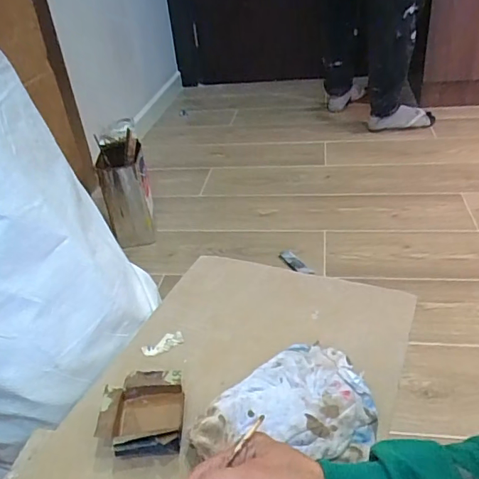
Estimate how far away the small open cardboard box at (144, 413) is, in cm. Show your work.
Edges: (97, 417), (183, 417)
True size ≈ 8.1 cm
Size in pixels = 183 − 97 = 86 px
Focal length ≈ 480 px
Depth = focal length × true size ÷ size in pixels = 480 × 8.1 ÷ 86 = 45.2 cm
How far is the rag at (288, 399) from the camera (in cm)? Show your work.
Edges: (190, 431), (377, 432)
True size ≈ 17.9 cm
Size in pixels = √((377 − 190)² + (432 − 431)²) = 187 px
Depth = focal length × true size ÷ size in pixels = 480 × 17.9 ÷ 187 = 45.9 cm
